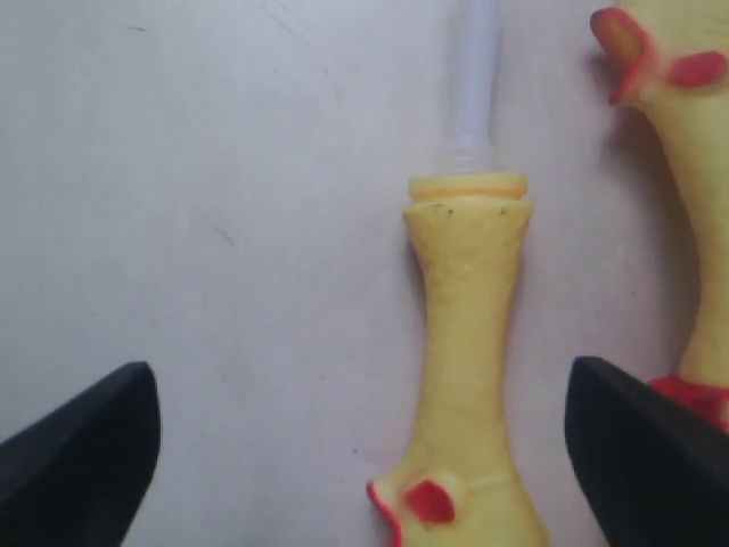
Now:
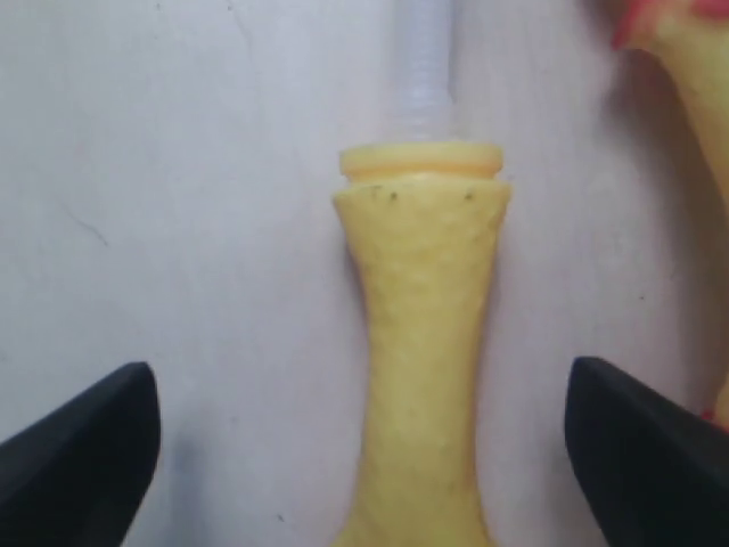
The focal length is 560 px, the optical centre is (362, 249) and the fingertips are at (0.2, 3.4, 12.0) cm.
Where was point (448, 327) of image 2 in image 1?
[485, 305]
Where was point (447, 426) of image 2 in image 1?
[484, 375]
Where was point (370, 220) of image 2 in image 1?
[432, 228]
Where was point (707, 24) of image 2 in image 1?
[680, 92]
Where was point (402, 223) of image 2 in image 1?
[455, 231]
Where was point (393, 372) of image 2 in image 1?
[446, 336]
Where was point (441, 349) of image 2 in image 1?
[480, 320]
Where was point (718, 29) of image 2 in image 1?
[688, 96]
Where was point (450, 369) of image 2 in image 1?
[487, 335]
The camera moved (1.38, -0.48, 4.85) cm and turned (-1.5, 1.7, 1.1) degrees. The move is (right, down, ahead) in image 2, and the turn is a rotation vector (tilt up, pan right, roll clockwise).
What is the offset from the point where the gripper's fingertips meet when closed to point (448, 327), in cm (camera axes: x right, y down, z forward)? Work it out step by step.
In image 1: (485, 305)
Lens distortion: small
Without the rotation = (485, 305) rotated by (1.5, -1.7, -1.1) degrees = (468, 288)
Shift in y = 288 − 327 = -39 px
Pixels from centre = 288 − 249 = 39 px
Depth = (focal length × move down − pixels from centre × move ahead) / shift = (560 × (-0.48) − 39 × 4.85) / (-39) = (-268.8 − 189.15) / (-39) = -457.95 / (-39) = 11.7 cm
Right of the camera = (x − centre x) × depth / focal length = (448 − 362) × 11.7 / 560 = 1.8 cm
Down from the camera = (y − centre y) × depth / focal length = (327 − 249) × 11.7 / 560 = 1.6 cm
Offset = (right, down, depth) − fingertips = (1.8, 1.6, 11.7) − (0.2, 3.4, 12.0) = (1.6, -1.8, -0.3) cm
Between the fingers? maybe
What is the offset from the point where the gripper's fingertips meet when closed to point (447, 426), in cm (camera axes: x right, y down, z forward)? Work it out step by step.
In image 1: (484, 375)
Lens distortion: small
Without the rotation = (484, 375) rotated by (1.5, -1.7, -1.1) degrees = (468, 357)
Shift in y = 357 − 426 = -69 px
Pixels from centre = 357 − 249 = 108 px
Depth = (focal length × move down − pixels from centre × move ahead) / shift = (560 × (-0.48) − 108 × 4.85) / (-69) = (-268.8 − 523.8) / (-69) = -792.6 / (-69) = 11.5 cm
Right of the camera = (x − centre x) × depth / focal length = (447 − 362) × 11.5 / 560 = 1.7 cm
Down from the camera = (y − centre y) × depth / focal length = (426 − 249) × 11.5 / 560 = 3.6 cm
Offset = (right, down, depth) − fingertips = (1.7, 3.6, 11.5) − (0.2, 3.4, 12.0) = (1.5, 0.2, -0.5) cm
Between the fingers? yes
